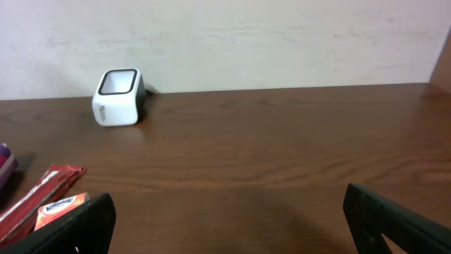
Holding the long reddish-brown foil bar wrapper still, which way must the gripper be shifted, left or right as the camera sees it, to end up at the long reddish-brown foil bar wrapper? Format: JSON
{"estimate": "left"}
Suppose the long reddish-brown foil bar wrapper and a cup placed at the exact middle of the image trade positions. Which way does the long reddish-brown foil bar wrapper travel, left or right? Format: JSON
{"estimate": "right"}
